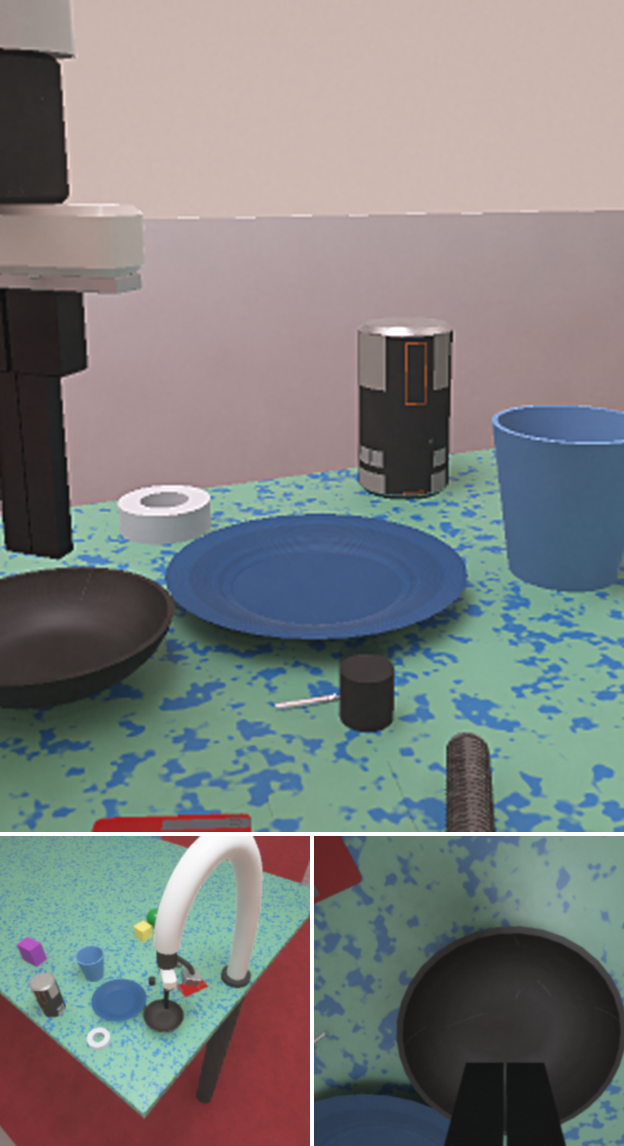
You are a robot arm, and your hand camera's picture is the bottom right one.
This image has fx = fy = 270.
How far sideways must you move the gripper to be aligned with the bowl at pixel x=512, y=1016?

right by 0.004 metres

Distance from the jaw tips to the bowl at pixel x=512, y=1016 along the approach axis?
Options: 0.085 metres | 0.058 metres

0.058 metres

